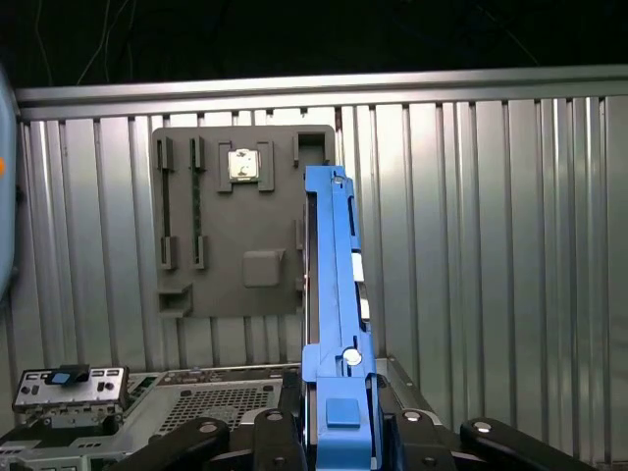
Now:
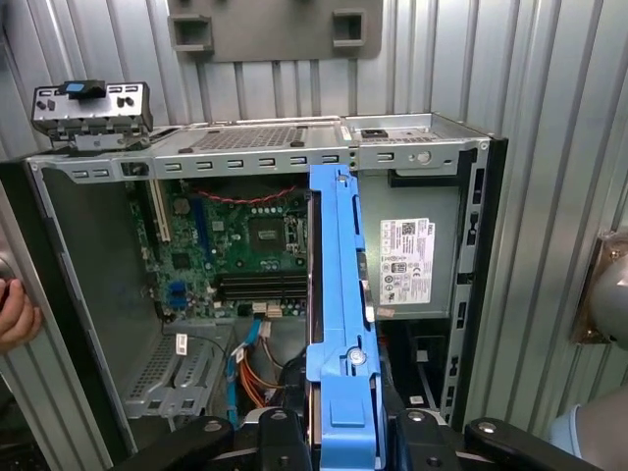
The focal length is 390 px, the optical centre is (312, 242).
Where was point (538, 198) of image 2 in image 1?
hidden
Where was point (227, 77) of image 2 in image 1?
[203, 329]
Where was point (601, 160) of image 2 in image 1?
[546, 393]
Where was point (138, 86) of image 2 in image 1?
[119, 370]
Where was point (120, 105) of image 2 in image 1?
[99, 389]
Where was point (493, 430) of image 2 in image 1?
on the gripper
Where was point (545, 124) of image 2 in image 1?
[489, 363]
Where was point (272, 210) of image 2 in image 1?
hidden
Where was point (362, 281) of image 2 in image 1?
moved
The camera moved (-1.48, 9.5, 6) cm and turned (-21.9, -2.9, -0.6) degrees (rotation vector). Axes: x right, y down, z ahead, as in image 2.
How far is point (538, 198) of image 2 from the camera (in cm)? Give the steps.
Same point in image 1: hidden, so can't triangulate
Depth by eye ≈ 45.3 cm
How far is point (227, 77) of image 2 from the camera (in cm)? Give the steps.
Same point in image 1: (203, 329)
Lens distortion: small
Without the rotation = (203, 329) rotated by (21.9, 2.9, 0.6) degrees = (225, 177)
Parallax in y = 177 - 77 = 100 px
Pixels from centre = 177 - 242 = -65 px
Depth = (focal length * move down - pixels from centre * move ahead) / parallax = (390 * 9.5 - (-65) * 6) / 100 = (3705 - (-390)) / 100 = 4095 / 100 = 41.0 cm
